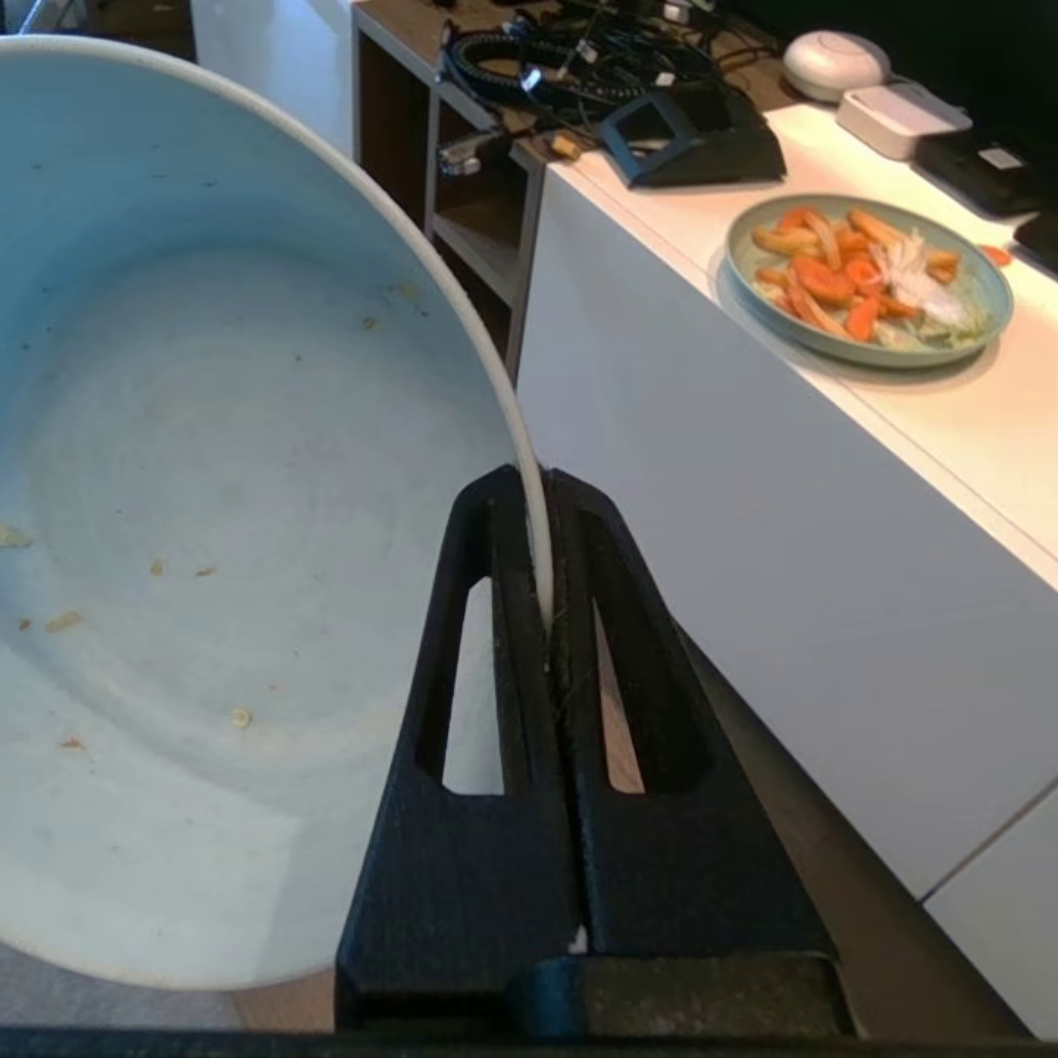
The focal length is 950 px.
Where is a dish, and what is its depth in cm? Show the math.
Position in the image: (861, 276)
Endpoints: (728, 244), (1007, 321)
Span in the image = √((1007 − 728)² + (321 − 244)²) = 289 px
Real span ≈ 19.7 cm
Depth = focal length × real span / span in the image = 950 × 19.7 / 289 = 64.8 cm
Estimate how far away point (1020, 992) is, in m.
0.644
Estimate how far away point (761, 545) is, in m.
0.717
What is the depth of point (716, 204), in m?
0.758
